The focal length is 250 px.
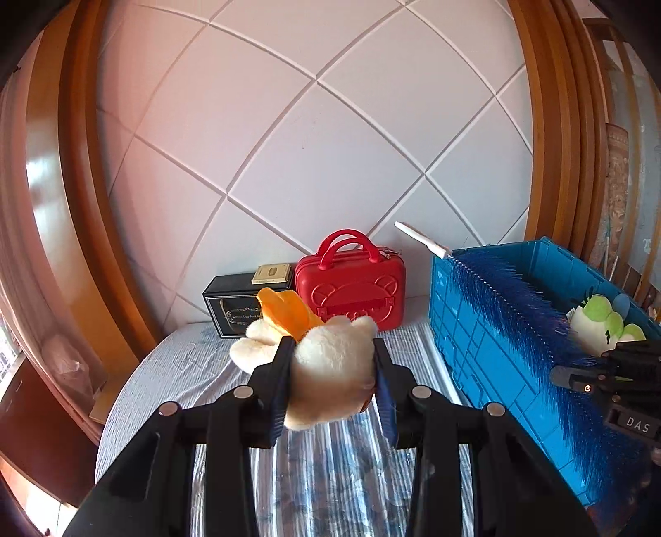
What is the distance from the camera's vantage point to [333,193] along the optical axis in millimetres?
702

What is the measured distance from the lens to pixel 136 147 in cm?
55.0

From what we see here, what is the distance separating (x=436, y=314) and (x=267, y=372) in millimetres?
546

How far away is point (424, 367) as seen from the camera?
0.611 m

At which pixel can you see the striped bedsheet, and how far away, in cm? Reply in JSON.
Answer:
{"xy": [198, 372], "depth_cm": 65.4}

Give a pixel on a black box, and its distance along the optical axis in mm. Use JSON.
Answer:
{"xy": [231, 306], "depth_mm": 713}

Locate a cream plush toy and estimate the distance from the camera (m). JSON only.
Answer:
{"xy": [331, 368], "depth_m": 0.094}

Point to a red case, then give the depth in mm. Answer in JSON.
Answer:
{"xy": [351, 285], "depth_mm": 641}

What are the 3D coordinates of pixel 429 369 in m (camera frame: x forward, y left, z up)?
(0.602, -0.261, -0.234)

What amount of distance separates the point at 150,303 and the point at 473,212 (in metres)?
1.256

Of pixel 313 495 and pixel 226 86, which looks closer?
pixel 313 495

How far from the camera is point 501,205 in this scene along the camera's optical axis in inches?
29.20

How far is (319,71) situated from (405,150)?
0.341m

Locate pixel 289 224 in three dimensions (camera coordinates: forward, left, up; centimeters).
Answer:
(73.8, 11.9, 16.4)

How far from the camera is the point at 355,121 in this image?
23.71 inches

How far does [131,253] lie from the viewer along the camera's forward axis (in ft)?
2.362

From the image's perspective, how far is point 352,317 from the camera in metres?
0.686

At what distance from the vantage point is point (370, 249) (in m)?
0.645

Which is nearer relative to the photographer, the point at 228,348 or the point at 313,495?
the point at 313,495

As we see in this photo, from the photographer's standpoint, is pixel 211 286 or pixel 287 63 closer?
pixel 287 63

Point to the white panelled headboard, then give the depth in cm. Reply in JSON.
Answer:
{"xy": [314, 124], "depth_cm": 59.9}

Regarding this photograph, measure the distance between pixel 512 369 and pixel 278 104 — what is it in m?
0.784
